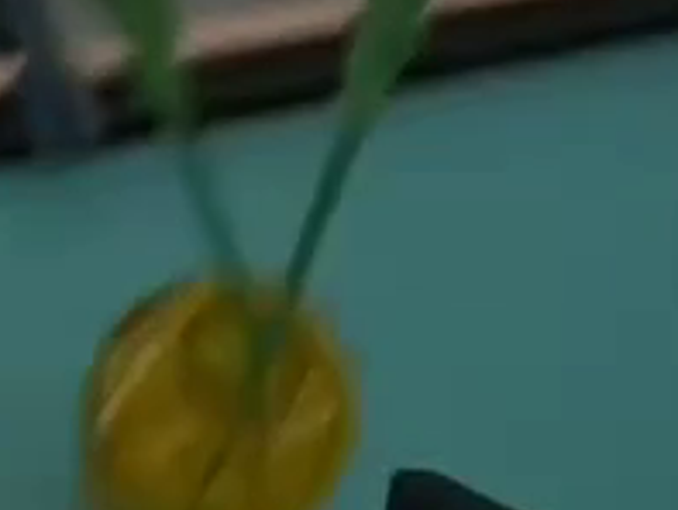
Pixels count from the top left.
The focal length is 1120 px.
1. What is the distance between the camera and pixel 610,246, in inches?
15.9
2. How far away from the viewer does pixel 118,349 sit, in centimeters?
24.5
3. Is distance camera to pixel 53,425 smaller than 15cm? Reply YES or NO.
NO
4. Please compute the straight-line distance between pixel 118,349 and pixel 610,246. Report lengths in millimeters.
211
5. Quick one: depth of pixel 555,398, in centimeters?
37.7
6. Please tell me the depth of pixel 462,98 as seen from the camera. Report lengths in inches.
16.4
